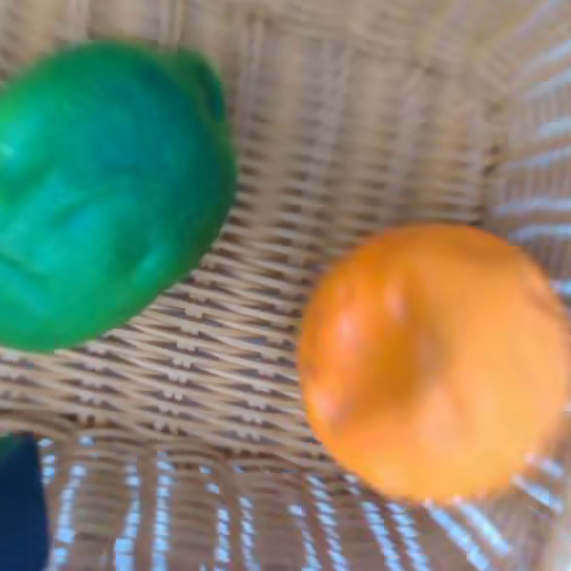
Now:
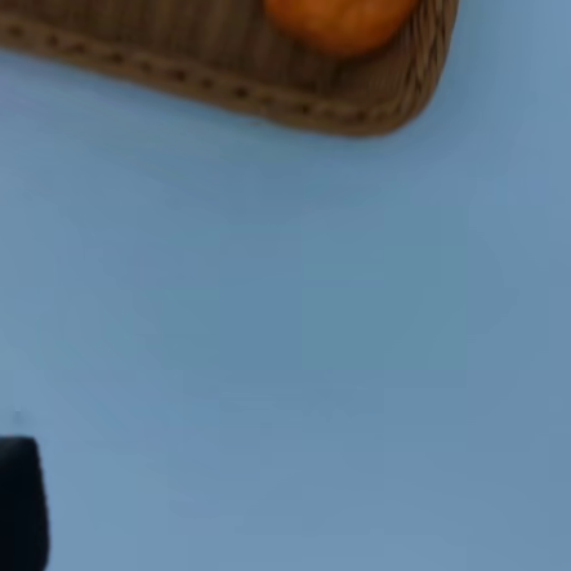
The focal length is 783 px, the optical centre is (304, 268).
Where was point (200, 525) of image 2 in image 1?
out of view
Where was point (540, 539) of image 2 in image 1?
out of view
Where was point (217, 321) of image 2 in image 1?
out of view
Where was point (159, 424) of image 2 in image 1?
out of view
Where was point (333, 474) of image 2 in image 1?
out of view
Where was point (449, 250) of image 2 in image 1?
out of view
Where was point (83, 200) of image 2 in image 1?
out of view
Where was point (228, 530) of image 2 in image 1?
out of view
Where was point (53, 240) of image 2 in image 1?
out of view
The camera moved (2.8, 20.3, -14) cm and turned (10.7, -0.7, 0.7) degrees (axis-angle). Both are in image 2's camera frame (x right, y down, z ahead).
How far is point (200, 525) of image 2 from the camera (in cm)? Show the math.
Same point in image 1: out of view, so can't triangulate
Depth ≈ 36.5 cm
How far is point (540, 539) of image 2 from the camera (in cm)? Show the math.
Same point in image 1: out of view, so can't triangulate
Depth ≈ 39.0 cm
